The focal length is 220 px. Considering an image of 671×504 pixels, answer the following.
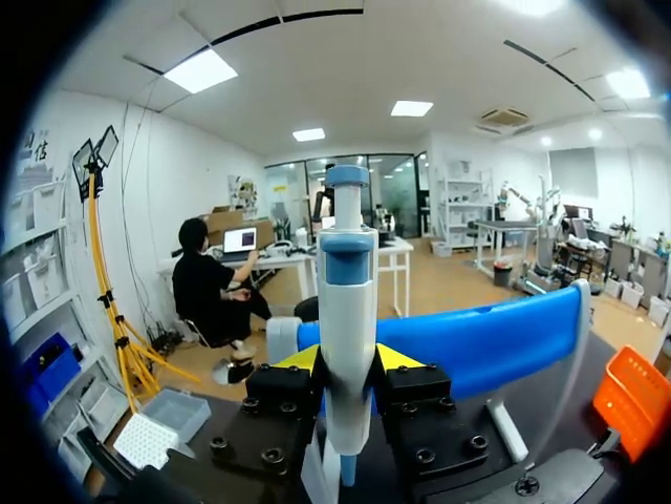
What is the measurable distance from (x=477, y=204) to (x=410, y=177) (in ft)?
6.791

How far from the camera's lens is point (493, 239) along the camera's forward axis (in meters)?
4.010

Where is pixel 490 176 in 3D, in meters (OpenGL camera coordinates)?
(3.093, 1.851, -3.814)

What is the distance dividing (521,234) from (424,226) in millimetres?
2601

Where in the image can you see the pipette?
(346, 305)

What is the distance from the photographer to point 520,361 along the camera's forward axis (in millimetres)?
127

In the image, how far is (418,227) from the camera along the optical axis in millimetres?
5668

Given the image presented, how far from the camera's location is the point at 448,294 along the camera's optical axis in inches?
94.63

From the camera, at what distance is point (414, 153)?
5.137 meters

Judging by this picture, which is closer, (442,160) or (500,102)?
(500,102)

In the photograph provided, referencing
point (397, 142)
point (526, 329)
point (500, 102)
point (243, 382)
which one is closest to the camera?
point (526, 329)

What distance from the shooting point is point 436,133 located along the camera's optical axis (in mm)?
3773

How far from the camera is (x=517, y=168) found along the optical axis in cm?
371.6

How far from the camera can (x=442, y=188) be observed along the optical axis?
4.042 meters

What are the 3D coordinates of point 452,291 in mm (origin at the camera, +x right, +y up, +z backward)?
(1287, -345, -2480)

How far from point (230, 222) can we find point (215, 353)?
84.31 inches

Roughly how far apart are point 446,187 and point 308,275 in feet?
11.127

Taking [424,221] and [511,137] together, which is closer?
[511,137]
